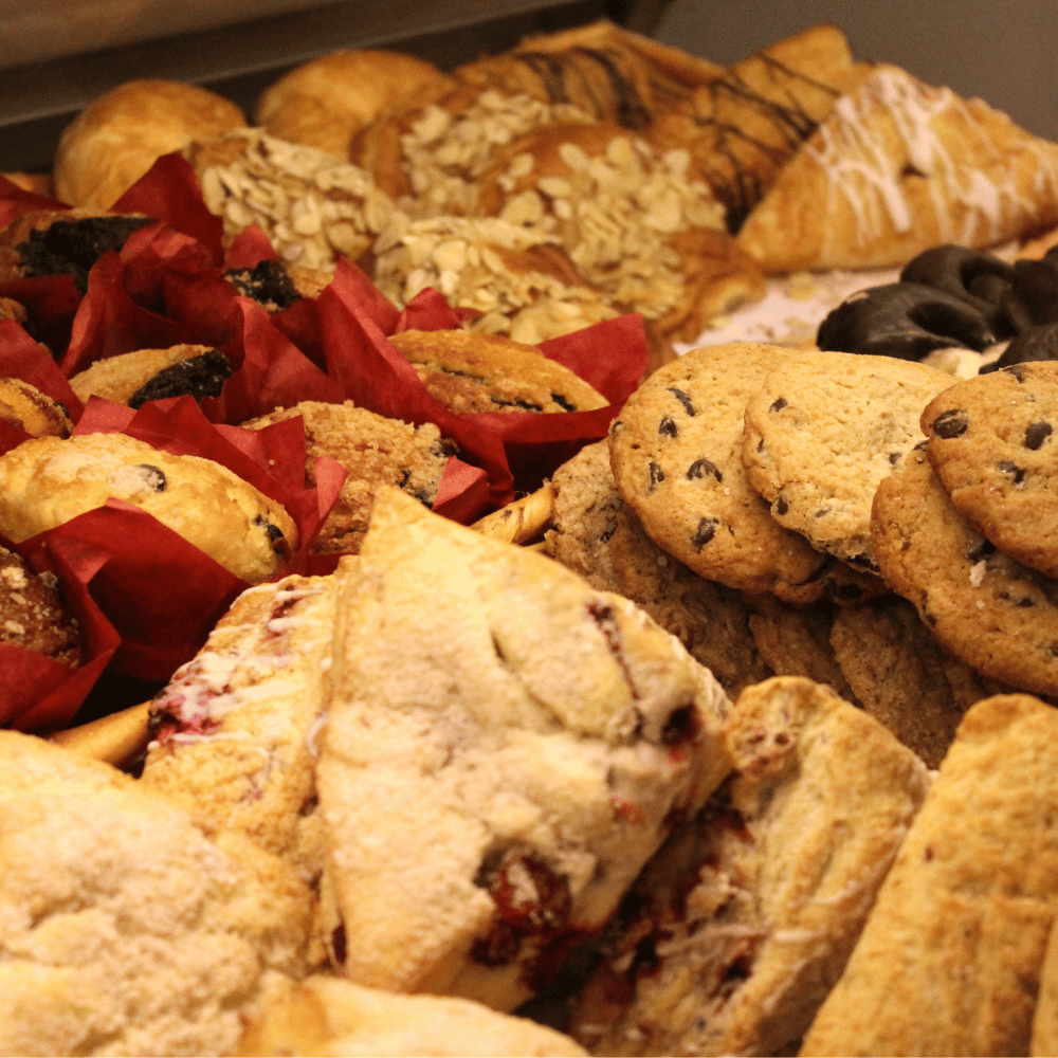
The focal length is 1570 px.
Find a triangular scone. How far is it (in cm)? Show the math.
Pixel: (494, 759)
Endpoints: (477, 996), (511, 547)
Span in the image = √((511 - 477)² + (996 - 547)²) = 450 px
Actual span ≈ 10.5 cm
Distance from the camera = focal length × actual span / span in the image = 1570 × 10.5 / 450 = 36.6 cm
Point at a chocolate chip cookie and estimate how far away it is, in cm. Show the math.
Pixel: (710, 473)
Endpoints: (666, 365), (759, 591)
Span in the image = √((759 - 666)² + (591 - 365)²) = 244 px
Actual span ≈ 7.5 cm
Distance from the camera = focal length × actual span / span in the image = 1570 × 7.5 / 244 = 48.3 cm
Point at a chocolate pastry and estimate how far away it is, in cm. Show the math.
Pixel: (905, 323)
Endpoints: (820, 325), (987, 321)
Span in the image = √((987 - 820)² + (325 - 321)²) = 167 px
Actual span ≈ 7.0 cm
Distance from the camera = focal length × actual span / span in the image = 1570 × 7.0 / 167 = 65.8 cm
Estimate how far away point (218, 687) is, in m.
0.419
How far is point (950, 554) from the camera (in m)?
0.425
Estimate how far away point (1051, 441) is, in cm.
42.1
